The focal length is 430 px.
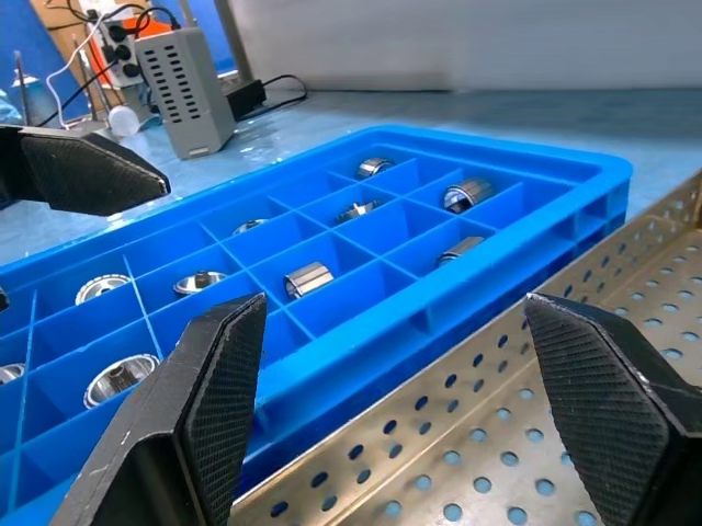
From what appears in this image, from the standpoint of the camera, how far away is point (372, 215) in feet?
0.892

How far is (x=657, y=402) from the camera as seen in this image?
6.1 cm

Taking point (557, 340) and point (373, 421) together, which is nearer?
point (557, 340)

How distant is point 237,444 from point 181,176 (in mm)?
586

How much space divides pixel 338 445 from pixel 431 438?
0.161 ft

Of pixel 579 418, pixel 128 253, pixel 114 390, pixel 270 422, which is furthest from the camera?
pixel 128 253

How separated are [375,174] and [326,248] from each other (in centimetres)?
11.9

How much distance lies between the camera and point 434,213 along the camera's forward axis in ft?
0.868

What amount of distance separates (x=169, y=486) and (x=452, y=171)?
293 millimetres

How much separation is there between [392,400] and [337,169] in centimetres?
25.7

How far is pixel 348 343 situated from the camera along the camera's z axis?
14.6cm

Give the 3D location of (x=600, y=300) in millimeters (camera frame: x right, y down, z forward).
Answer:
(131, 18, 218)

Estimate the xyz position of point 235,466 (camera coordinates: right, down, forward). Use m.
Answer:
(-0.020, 0.036, 0.077)

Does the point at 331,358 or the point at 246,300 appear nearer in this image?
the point at 246,300

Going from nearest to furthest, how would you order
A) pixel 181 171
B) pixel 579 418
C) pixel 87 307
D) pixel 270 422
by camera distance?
1. pixel 579 418
2. pixel 270 422
3. pixel 87 307
4. pixel 181 171

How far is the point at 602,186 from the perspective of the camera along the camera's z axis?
0.668 feet

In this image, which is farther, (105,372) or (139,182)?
(105,372)

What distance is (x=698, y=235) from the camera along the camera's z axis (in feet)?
0.822

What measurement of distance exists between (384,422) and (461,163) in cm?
21.4

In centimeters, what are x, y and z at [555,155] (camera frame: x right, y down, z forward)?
(12.3, -6.5, 24.8)

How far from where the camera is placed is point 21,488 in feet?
0.482

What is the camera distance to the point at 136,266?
0.299 meters

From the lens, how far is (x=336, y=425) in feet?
0.493
